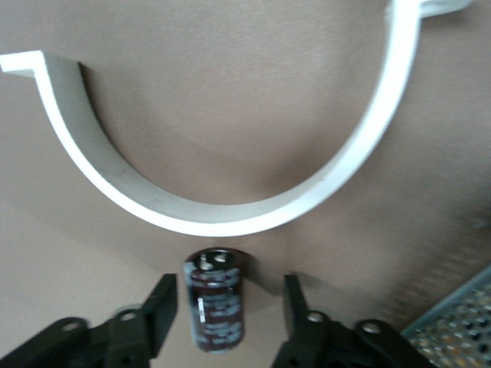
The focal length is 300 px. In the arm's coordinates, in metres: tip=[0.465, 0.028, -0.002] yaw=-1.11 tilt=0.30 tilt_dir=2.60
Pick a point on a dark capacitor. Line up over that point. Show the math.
Dark capacitor: pixel (217, 303)
Where the gripper would land: (229, 299)
Gap right in the picture ≈ 0.000 m
Gap up in the picture ≈ 0.010 m
Picture right, in the arm's axes = (cos(yaw), sin(yaw)) = (cos(-1.11), sin(-1.11)) = (0.445, -0.896)
Picture up, in the arm's axes = (-sin(yaw), cos(yaw)) = (0.896, 0.445)
Move = gap right × picture right + gap up × picture up = 0.000 × (0.445, -0.896) + 0.010 × (0.896, 0.445) = (0.009, 0.004) m
Goal = tip + move = (0.465, 0.028) + (0.009, 0.004) = (0.474, 0.032) m
Distance to move = √(0.009² + 0.004²) = 0.010 m
Lined up to begin with (within 0.02 m)? 0.010 < 0.02, so yes
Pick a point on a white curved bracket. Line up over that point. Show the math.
White curved bracket: pixel (208, 218)
Where the gripper would land: (229, 299)
Gap right in the picture ≈ -0.005 m
Gap up in the picture ≈ 0.051 m
Picture right, in the arm's axes = (cos(yaw), sin(yaw)) = (cos(-1.11), sin(-1.11)) = (0.445, -0.896)
Picture up, in the arm's axes = (-sin(yaw), cos(yaw)) = (0.896, 0.445)
Move = gap right × picture right + gap up × picture up = -0.005 × (0.445, -0.896) + 0.051 × (0.896, 0.445) = (0.043, 0.027) m
Goal = tip + move = (0.465, 0.028) + (0.043, 0.027) = (0.508, 0.055) m
Distance to move = √(0.043² + 0.027²) = 0.051 m
Lined up to begin with (within 0.02 m)? 0.051 ≥ 0.02, so no
